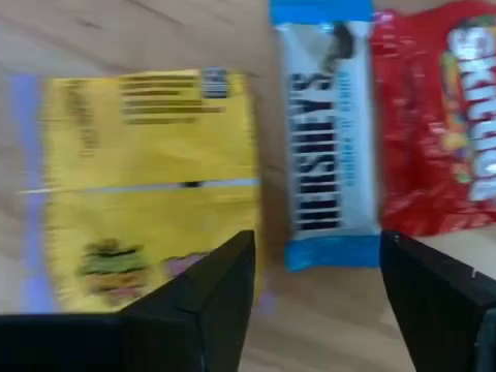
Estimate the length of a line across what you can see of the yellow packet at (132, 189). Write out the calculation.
Real span ~ 7.9 cm
Edges: (26, 196), (258, 181)
Span in the image = sqrt((258 - 26)**2 + (196 - 181)**2) = 232 px
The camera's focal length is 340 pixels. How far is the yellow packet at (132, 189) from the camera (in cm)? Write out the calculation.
Distance from the camera = focal length * real span / span in the image = 340 * 7.9 / 232 = 11.6 cm
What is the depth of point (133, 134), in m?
0.107
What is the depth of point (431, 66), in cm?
11.1
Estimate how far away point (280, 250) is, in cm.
12.1
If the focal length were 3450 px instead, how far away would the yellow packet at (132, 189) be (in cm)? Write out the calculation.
Distance from the camera = focal length * real span / span in the image = 3450 * 7.9 / 232 = 117.5 cm
